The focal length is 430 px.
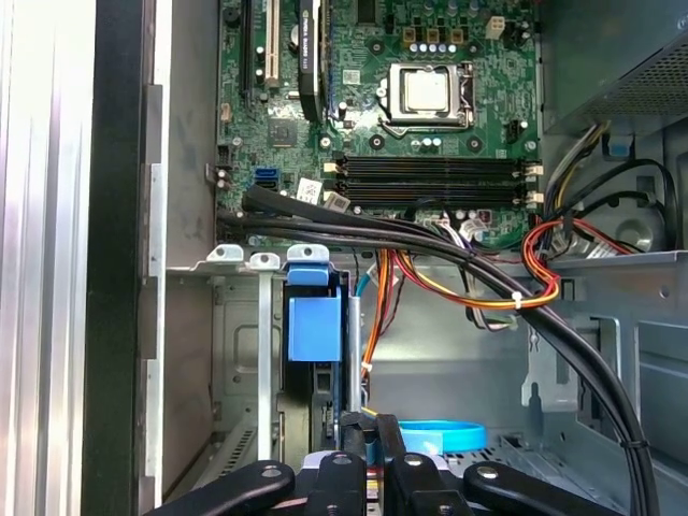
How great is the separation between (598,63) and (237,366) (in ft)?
1.063

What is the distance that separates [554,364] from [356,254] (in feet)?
0.486

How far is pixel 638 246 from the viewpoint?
334 millimetres

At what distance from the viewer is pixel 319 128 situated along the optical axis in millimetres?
323

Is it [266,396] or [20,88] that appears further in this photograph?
[20,88]

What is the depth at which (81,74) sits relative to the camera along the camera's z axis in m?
0.338

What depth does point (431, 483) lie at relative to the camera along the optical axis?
3.81 inches

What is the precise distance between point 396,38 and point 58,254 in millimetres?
313

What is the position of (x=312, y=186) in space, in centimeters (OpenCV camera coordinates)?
(-1.9, -4.5, 25.1)

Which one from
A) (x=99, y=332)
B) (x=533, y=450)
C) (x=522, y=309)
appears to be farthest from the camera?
(x=533, y=450)

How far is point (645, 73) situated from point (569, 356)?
6.59 inches

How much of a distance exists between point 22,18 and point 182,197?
248 mm

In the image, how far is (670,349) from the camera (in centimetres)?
19.9

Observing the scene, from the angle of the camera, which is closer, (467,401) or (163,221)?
(163,221)

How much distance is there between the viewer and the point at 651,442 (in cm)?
21.2

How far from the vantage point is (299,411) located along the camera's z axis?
178mm

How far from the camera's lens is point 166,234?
168 mm

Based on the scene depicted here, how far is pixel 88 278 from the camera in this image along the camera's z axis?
0.158 metres

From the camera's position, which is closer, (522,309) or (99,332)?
(99,332)

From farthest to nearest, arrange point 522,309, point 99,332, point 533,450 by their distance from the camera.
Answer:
point 533,450 > point 522,309 > point 99,332

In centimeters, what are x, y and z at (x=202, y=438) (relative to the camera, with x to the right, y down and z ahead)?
(-9.6, 11.8, 28.5)

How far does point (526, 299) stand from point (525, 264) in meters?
0.057

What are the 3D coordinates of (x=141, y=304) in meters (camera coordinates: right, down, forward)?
(-0.078, 0.016, 0.162)
